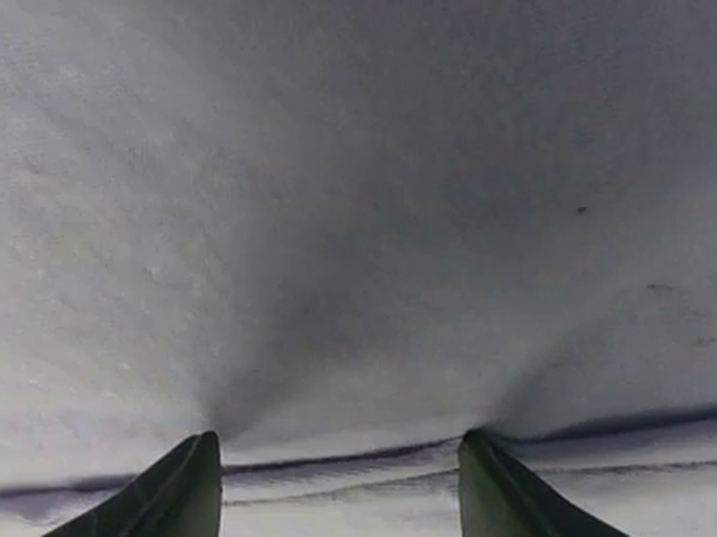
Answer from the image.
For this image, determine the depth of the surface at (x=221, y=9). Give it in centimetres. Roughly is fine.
Roughly 8 centimetres.
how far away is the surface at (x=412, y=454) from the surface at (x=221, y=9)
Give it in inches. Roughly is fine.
About 4 inches.
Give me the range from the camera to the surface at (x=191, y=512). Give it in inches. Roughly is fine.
Looks like 5 inches.
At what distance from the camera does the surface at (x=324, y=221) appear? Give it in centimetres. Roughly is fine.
It's 10 centimetres away.
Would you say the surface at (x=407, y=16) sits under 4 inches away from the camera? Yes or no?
Yes.
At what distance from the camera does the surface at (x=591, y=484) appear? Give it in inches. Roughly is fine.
That's 5 inches.
